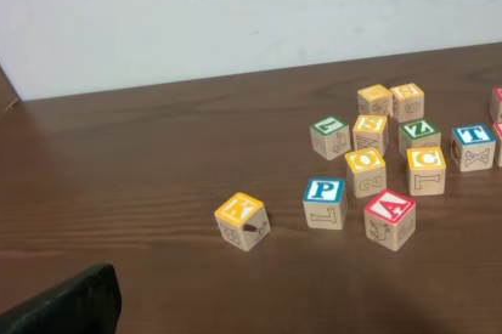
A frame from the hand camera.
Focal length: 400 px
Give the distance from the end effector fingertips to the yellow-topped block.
About 8.6 in.
